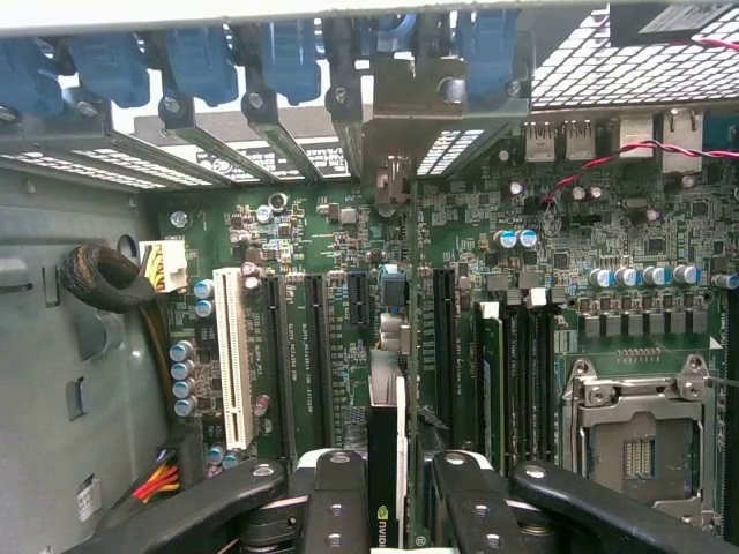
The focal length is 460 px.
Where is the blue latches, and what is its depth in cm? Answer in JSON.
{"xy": [198, 58], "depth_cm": 9.2}
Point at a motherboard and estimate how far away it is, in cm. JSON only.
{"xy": [290, 231], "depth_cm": 21.9}
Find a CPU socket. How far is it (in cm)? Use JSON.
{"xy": [635, 432], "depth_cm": 22.3}
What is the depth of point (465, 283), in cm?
22.0
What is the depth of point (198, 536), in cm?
7.8
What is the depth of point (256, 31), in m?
0.096
